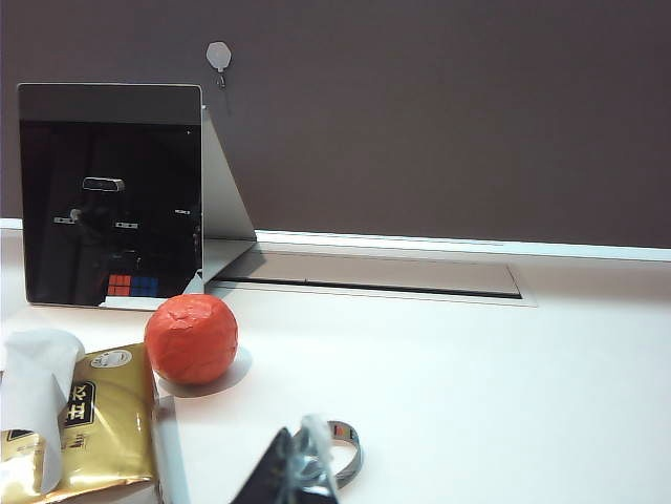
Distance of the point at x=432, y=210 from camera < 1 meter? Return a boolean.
True
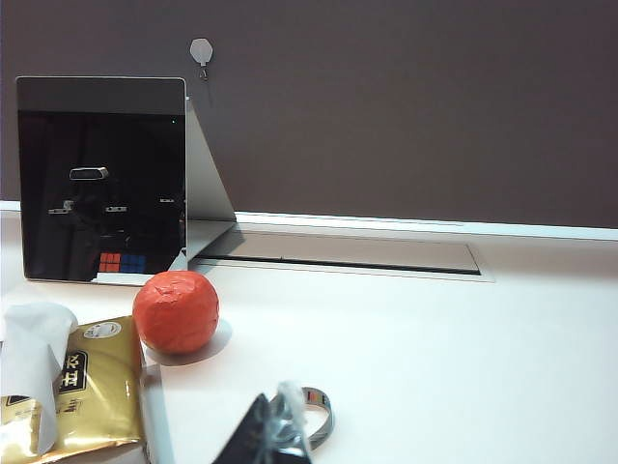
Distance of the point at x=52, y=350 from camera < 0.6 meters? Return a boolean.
True
